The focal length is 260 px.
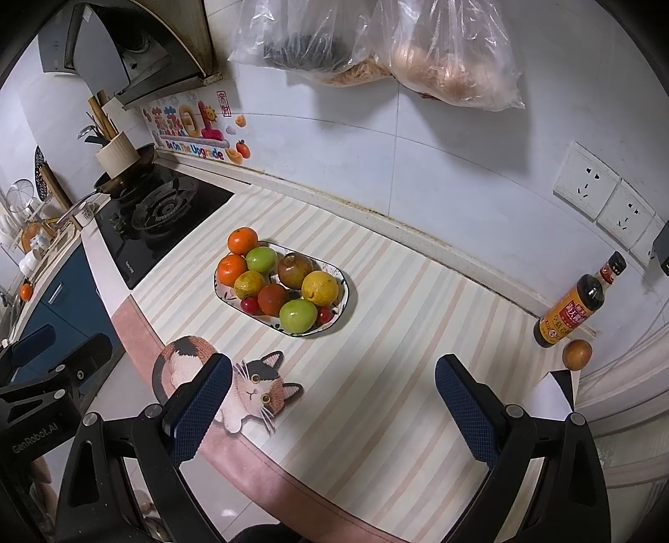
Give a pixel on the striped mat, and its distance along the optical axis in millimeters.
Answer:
(376, 376), 389 millimeters

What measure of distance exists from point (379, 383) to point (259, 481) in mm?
251

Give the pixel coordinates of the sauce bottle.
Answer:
(578,301)

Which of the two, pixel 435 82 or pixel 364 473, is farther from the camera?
pixel 364 473

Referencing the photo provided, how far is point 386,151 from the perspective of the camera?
0.401 m

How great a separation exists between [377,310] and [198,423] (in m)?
0.400

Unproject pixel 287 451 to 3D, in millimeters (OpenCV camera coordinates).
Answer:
(-69, 252, 326)

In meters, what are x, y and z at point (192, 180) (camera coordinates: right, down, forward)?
(-0.441, -0.326, 0.678)

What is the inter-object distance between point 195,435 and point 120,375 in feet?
5.699

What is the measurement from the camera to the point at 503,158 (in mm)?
279

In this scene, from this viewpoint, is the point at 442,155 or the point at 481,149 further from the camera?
the point at 442,155

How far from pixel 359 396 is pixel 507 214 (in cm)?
37.6

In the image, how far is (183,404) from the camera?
7.4 centimetres

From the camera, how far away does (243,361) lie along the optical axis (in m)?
0.412

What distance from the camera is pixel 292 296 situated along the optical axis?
1.540 ft

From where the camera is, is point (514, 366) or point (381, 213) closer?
point (514, 366)

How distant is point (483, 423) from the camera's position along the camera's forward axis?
68 mm

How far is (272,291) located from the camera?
41.9cm

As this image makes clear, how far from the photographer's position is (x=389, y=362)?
400 mm
